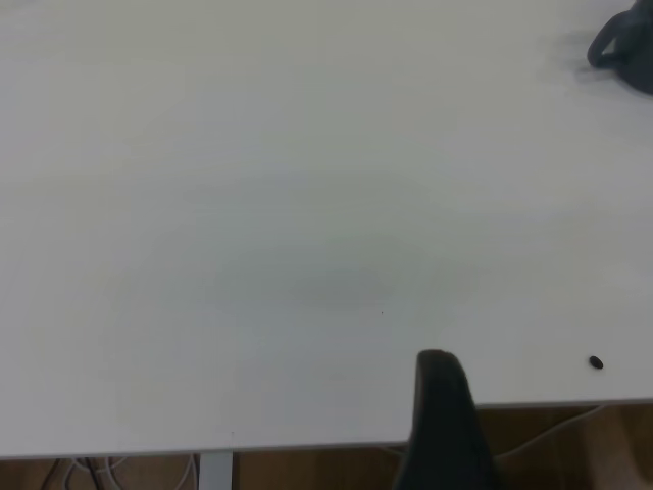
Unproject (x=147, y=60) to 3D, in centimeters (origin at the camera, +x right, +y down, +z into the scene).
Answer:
(-17.9, -18.5, 60.7)

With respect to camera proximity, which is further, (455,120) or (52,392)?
(455,120)

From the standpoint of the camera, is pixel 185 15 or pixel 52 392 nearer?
pixel 52 392

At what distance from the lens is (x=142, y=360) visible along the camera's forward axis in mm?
481

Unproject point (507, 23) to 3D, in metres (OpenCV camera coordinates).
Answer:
(0.171, -0.226, 0.622)

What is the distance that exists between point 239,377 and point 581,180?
33.3 cm

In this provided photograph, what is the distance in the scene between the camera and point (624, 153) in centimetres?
55.5

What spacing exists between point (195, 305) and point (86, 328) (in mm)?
85

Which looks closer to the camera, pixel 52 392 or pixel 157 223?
pixel 52 392

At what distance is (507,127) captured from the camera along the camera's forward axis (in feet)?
1.867

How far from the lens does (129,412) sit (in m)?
0.465

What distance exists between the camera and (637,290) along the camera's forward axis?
0.500m

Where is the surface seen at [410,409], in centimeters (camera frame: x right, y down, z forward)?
(1.2, 2.6, 10.1)

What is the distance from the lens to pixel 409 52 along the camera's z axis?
608mm

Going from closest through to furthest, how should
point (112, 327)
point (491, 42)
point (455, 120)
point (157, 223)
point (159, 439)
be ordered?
point (159, 439), point (112, 327), point (157, 223), point (455, 120), point (491, 42)

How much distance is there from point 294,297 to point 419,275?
104 millimetres

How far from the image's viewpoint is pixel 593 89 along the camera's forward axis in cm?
58.6

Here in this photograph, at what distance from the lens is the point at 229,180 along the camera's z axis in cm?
54.9

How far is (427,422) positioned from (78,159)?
532mm

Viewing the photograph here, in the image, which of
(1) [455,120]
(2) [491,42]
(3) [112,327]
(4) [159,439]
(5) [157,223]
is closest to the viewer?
(4) [159,439]

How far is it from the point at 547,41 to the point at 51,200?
1.582 ft

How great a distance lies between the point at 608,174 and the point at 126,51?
46.2 cm

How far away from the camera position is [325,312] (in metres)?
0.495
